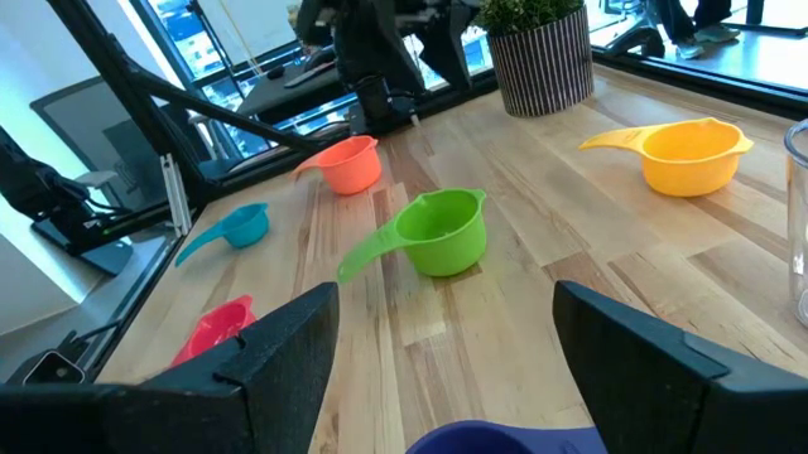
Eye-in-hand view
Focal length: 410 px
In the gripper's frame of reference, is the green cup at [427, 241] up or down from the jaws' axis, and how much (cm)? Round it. down 7 cm
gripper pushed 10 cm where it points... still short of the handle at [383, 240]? yep
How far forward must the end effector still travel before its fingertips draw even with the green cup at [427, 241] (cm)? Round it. about 21 cm
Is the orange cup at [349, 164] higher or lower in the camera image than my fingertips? higher
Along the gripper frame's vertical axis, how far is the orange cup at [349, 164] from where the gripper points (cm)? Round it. down 5 cm
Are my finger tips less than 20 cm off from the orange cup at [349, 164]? nope
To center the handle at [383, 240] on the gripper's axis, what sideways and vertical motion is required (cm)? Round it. left 4 cm, then down 8 cm
